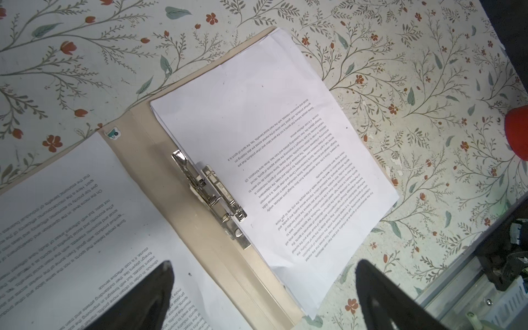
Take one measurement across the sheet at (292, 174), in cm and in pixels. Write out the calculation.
Physical span ~ 29.8 cm
Edges: (217, 67), (350, 257)
Span in pixels = sqrt((350 - 217)**2 + (257 - 67)**2) = 232 px
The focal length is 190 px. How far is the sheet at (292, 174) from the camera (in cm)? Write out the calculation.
Distance from the camera = focal length * physical span / span in pixels = 190 * 29.8 / 232 = 24.4 cm
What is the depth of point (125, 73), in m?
0.22
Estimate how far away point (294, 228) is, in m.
0.24
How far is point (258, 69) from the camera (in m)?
0.26
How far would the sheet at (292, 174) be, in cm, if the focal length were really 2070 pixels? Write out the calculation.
Distance from the camera = focal length * physical span / span in pixels = 2070 * 29.8 / 232 = 265.9 cm
